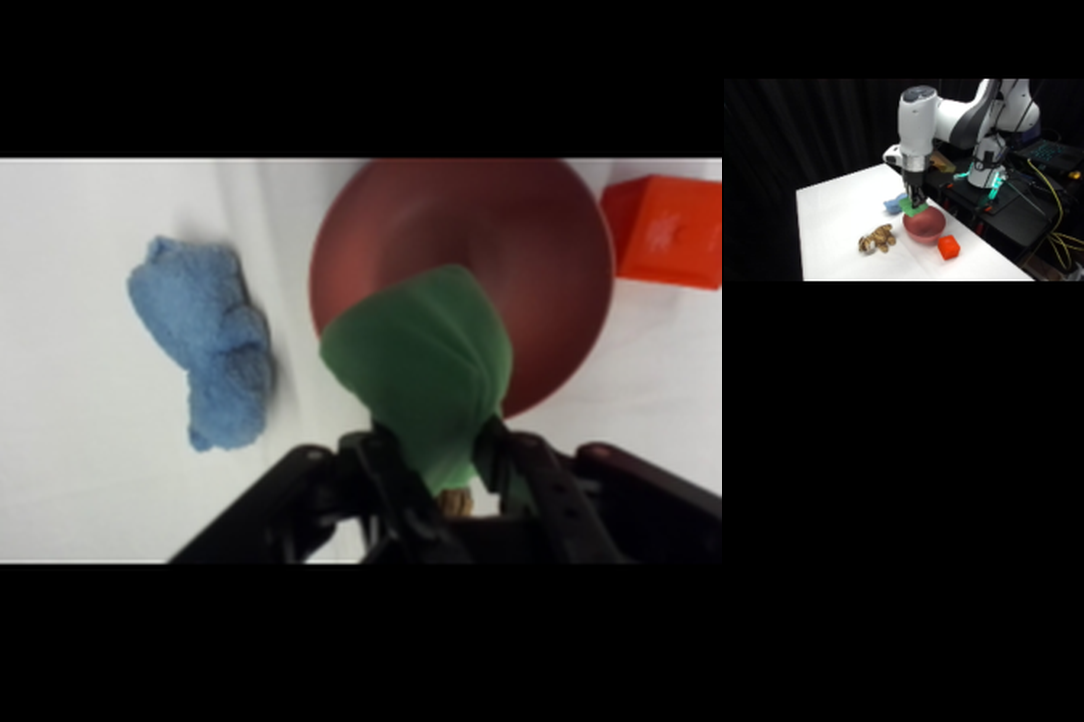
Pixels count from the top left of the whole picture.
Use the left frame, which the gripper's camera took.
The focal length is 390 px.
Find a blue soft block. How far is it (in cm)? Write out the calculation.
Pixel: (207, 333)
Opposite edges: (167, 238), (253, 440)
Size in pixels = √((253 - 167)² + (440 - 238)²) = 220 px
True size ≈ 15.2 cm
Distance from the camera = focal length · true size / size in pixels = 390 · 15.2 / 220 = 26.9 cm
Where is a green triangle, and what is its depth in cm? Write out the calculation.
Pixel: (424, 368)
Opposite edges: (376, 293), (483, 421)
Size in pixels = √((483 - 376)² + (421 - 293)²) = 167 px
True size ≈ 6.2 cm
Distance from the camera = focal length · true size / size in pixels = 390 · 6.2 / 167 = 14.5 cm
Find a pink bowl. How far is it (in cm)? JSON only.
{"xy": [501, 243], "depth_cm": 27.1}
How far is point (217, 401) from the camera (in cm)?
26.3
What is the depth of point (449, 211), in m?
0.270
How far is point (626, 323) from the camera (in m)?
0.278
